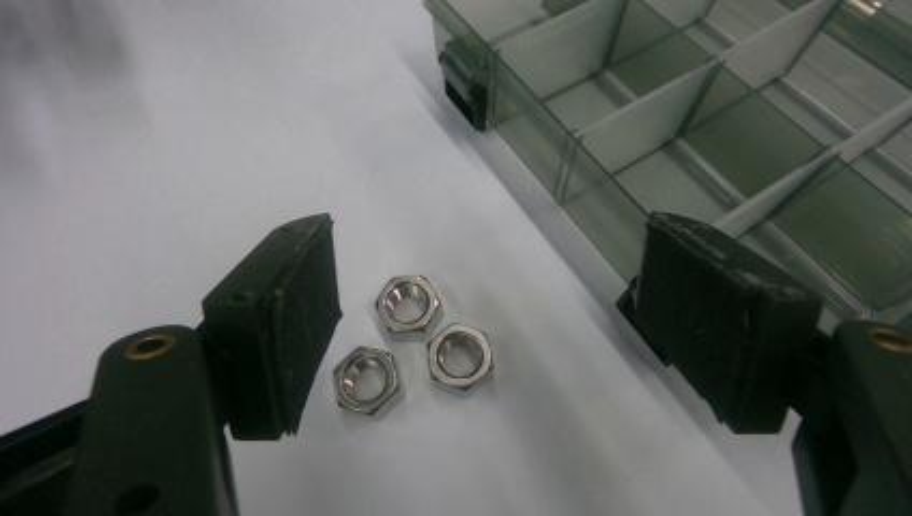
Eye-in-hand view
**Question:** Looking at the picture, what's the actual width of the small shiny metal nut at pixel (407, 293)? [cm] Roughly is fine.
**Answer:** Probably around 2 centimeters.

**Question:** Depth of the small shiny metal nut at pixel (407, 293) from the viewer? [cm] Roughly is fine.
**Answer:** Approximately 17 centimeters.

